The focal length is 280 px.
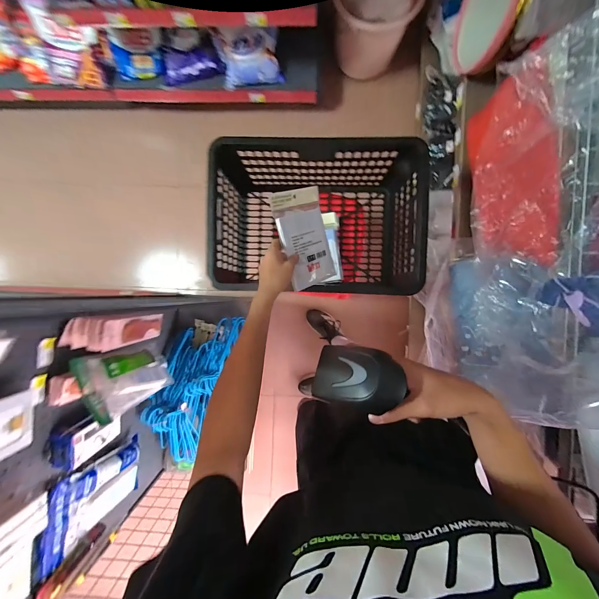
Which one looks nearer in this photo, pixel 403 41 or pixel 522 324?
pixel 522 324

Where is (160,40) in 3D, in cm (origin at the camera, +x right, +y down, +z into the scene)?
(-55.4, -103.0, 110.1)

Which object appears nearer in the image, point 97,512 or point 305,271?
point 305,271

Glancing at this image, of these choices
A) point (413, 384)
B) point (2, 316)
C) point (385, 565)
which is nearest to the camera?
point (385, 565)

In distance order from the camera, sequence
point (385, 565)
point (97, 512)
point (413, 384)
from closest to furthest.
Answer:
point (385, 565), point (413, 384), point (97, 512)

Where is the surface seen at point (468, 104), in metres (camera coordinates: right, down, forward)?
(0.492, -0.568, 0.806)

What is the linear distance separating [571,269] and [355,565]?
53.9 cm

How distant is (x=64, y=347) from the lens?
0.64m

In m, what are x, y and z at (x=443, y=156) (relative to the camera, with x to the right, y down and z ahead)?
(0.573, -0.570, 1.105)

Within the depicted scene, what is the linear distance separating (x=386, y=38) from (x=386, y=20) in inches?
9.18

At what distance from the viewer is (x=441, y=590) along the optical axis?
19.4cm

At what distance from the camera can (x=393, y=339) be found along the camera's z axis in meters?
1.28

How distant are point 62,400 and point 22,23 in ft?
5.01

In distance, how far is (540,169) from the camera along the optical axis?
540 millimetres

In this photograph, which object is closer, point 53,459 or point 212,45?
point 53,459

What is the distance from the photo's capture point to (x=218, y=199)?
675 mm

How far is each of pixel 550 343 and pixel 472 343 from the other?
15.9 cm

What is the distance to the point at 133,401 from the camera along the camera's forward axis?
0.76 m

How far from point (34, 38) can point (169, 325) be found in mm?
1286

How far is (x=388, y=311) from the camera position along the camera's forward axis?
127.2cm

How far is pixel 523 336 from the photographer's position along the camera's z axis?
501 millimetres

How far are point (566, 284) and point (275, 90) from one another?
1221mm

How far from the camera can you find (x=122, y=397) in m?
0.71
